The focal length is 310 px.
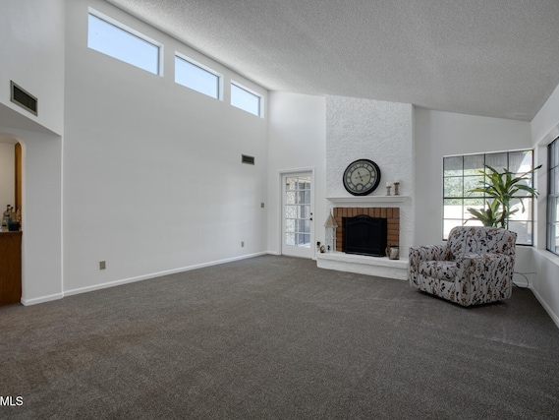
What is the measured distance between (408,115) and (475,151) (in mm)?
1165

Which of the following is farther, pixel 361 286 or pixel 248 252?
pixel 248 252

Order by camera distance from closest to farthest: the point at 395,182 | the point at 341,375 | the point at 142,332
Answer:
1. the point at 341,375
2. the point at 142,332
3. the point at 395,182

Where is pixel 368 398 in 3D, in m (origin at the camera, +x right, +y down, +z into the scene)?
(0.53, 1.13, 1.87)

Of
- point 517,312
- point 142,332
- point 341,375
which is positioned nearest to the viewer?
point 341,375

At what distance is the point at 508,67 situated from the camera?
107 inches

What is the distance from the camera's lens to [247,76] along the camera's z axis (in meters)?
6.56

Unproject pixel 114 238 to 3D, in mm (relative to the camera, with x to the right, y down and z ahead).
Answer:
(-2365, 408, 4320)

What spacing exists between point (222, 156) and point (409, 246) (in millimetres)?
3768

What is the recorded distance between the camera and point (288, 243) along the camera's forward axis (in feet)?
23.2

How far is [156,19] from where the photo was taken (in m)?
4.32

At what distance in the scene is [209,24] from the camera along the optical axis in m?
3.52

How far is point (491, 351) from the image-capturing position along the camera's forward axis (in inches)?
99.6

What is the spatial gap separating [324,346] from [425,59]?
2663 millimetres

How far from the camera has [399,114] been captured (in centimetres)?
537

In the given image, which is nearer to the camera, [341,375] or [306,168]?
[341,375]

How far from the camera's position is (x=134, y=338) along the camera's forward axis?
264cm

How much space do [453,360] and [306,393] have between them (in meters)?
1.23

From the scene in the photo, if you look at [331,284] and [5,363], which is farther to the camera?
[331,284]

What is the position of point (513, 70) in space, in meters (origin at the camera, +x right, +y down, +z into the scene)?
(2.03, -1.21, 2.77)

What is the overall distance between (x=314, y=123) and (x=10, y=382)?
6074 mm

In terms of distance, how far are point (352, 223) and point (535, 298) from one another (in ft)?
8.94

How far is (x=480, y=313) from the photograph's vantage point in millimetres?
3428
